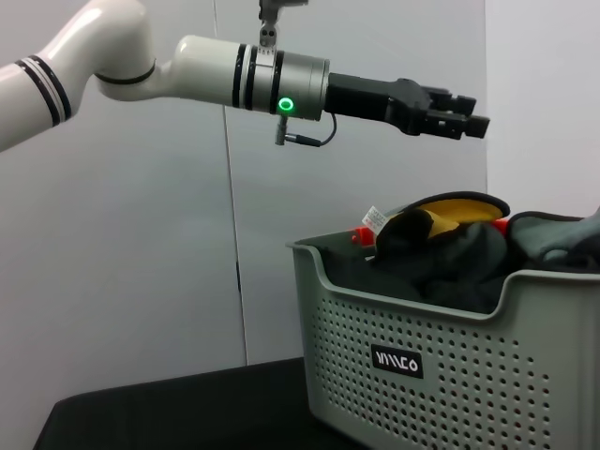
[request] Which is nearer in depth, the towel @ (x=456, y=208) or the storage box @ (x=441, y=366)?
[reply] The storage box
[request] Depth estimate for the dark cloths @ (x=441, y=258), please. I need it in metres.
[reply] 0.564 m
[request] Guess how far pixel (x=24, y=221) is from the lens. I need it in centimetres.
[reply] 69.9 cm
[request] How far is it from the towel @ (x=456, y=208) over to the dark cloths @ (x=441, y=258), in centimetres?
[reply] 8.9 cm
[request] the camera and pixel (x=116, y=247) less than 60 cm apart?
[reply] No
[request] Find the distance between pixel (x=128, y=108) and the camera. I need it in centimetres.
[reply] 71.5 cm
